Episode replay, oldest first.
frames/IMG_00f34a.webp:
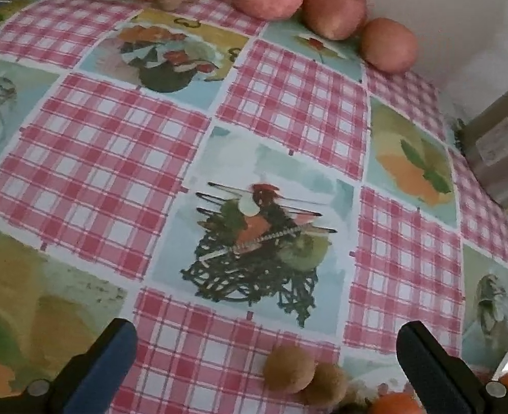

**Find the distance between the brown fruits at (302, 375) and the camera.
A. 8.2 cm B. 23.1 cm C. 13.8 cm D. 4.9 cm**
C

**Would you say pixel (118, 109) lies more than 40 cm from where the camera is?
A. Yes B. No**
B

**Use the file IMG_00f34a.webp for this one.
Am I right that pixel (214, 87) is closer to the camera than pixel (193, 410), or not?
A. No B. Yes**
A

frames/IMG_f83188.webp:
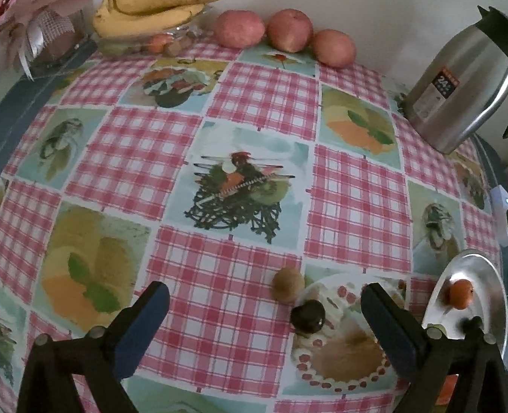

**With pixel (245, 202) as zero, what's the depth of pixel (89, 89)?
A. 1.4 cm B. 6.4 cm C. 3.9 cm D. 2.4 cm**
C

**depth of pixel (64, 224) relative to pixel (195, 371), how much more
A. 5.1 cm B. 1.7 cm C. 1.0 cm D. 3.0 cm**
D

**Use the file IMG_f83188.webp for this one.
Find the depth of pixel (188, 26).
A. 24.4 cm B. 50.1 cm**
A

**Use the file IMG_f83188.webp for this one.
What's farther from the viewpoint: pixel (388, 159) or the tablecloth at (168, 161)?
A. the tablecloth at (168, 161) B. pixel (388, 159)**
B

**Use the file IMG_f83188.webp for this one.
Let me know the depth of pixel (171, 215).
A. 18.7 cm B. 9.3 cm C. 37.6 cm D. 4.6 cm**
A

